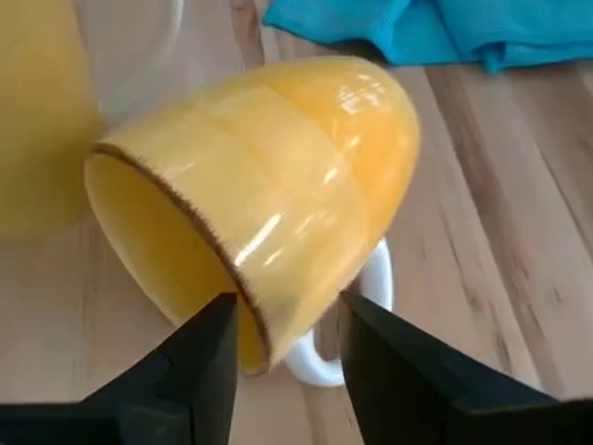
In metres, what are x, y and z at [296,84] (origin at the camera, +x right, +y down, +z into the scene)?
(0.000, -0.040, 0.133)

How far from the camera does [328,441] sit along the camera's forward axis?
0.545ft

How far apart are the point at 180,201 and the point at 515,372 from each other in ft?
0.511

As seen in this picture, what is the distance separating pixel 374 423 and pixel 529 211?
17.3 centimetres

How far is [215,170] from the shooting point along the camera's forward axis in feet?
0.354

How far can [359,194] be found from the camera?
13.0 centimetres

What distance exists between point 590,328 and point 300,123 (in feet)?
0.525

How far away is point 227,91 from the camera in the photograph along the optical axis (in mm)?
129

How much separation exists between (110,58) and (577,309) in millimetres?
260

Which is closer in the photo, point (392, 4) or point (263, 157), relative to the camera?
point (263, 157)

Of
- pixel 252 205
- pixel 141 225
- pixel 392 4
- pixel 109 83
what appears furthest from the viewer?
pixel 392 4

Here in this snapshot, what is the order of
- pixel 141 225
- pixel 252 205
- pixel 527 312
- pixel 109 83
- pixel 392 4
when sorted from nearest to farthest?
pixel 252 205 < pixel 141 225 < pixel 527 312 < pixel 109 83 < pixel 392 4

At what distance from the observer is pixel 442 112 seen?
244mm

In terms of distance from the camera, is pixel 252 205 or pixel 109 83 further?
pixel 109 83

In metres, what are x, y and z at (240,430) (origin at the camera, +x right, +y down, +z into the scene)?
(-0.021, 0.078, 0.164)

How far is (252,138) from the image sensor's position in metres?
0.116

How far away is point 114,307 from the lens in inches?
7.02

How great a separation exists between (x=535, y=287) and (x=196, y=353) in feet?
0.588

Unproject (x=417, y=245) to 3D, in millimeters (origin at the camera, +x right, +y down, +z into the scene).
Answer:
(54, 11, 207)

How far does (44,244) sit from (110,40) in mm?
128

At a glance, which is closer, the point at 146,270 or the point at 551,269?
the point at 146,270

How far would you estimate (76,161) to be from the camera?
0.565 ft

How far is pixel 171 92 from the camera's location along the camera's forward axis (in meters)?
0.233
